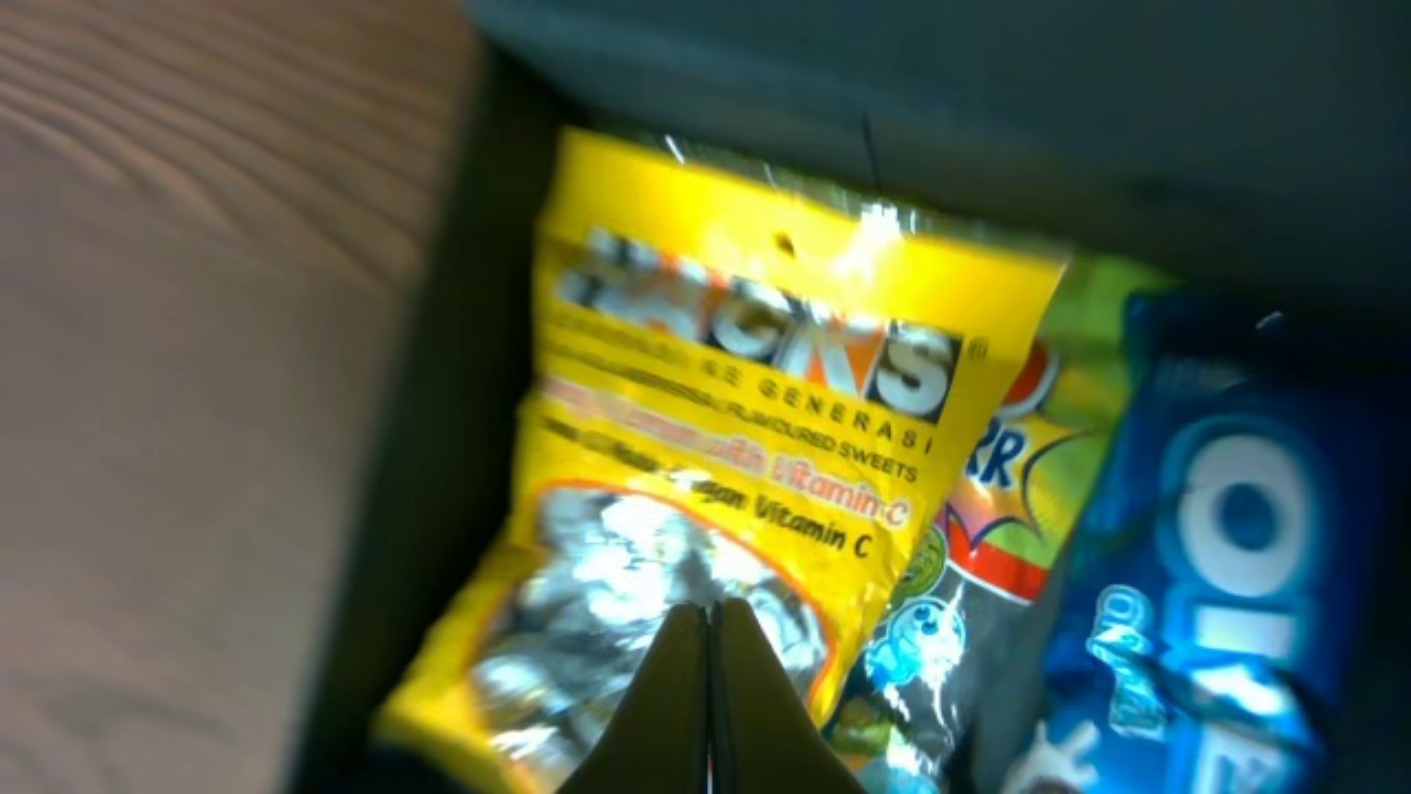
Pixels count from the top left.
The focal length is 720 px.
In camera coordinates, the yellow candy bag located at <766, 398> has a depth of 14.9 cm.
